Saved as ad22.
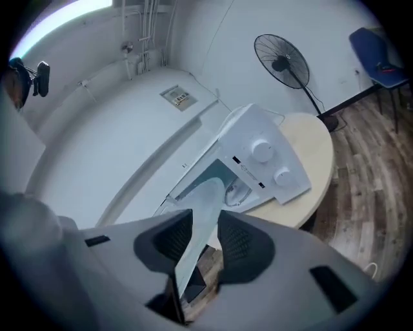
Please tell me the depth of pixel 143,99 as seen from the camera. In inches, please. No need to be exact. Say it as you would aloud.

forty-nine inches

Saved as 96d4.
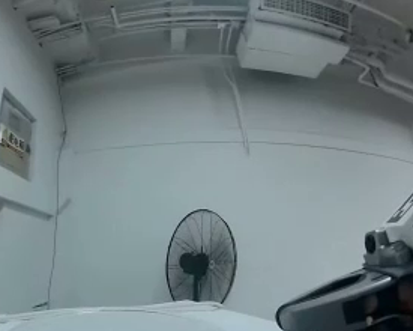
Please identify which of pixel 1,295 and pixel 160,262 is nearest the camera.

pixel 1,295

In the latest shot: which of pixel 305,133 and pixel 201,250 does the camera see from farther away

pixel 305,133

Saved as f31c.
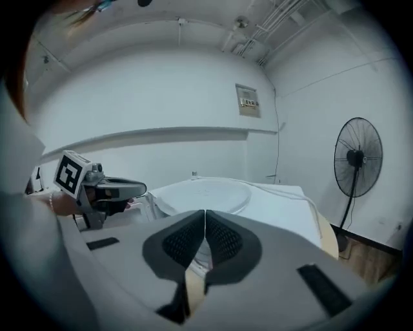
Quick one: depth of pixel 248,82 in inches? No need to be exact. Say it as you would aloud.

fifty-one inches

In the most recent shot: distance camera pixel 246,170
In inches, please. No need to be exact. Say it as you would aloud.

sixty inches

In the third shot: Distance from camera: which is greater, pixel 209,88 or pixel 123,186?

pixel 209,88

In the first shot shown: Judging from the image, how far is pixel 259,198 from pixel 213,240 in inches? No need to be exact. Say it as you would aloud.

ten inches

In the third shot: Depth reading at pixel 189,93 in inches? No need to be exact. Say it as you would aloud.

forty-three inches

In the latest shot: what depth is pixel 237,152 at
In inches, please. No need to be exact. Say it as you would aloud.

fifty-eight inches

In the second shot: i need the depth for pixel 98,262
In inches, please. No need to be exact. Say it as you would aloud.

sixty-three inches

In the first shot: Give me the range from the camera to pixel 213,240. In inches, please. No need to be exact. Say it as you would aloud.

fourteen inches

